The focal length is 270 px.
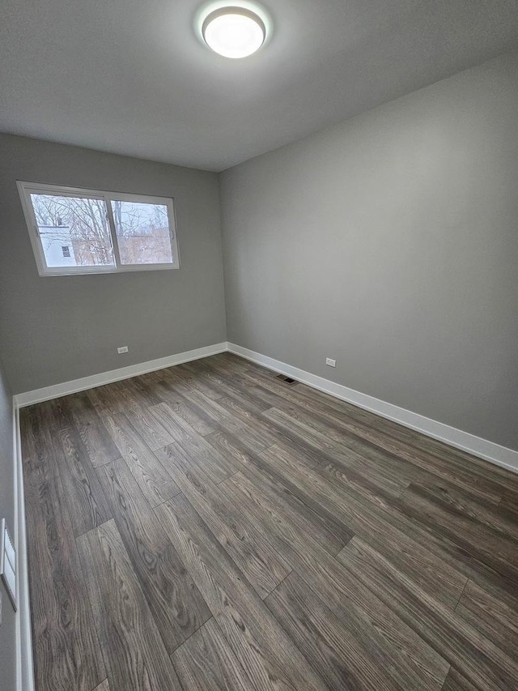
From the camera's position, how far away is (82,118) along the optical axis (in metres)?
2.15

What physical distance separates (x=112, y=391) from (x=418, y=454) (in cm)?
312

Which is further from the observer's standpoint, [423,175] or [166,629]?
[423,175]

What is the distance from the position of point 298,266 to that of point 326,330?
2.58 feet

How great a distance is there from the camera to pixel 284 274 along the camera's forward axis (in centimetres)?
322

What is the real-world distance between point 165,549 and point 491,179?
2910 mm

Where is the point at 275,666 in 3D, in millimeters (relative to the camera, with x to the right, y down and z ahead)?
(61, 1174, 994)

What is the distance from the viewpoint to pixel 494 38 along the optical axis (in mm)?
1454

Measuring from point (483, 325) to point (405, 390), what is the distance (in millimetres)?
787

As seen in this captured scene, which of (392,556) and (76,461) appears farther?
(76,461)

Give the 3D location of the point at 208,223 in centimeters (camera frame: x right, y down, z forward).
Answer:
(-72, -172, 384)

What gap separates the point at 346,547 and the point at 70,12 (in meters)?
2.87

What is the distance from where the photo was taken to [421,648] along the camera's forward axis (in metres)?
1.04

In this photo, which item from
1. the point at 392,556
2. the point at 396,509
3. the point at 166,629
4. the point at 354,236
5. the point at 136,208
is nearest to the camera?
the point at 166,629

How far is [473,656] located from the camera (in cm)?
102

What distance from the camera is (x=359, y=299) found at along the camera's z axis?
2.55m

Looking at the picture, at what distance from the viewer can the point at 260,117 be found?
2.22 meters

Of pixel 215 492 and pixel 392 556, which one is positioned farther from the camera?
pixel 215 492

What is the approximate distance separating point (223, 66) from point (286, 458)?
2.58m

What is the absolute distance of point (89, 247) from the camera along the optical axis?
300 centimetres

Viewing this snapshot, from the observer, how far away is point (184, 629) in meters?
1.10

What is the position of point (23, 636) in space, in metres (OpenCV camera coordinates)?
(-0.90, 1.11, 1.04)

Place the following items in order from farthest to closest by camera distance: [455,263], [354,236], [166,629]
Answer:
[354,236] > [455,263] > [166,629]
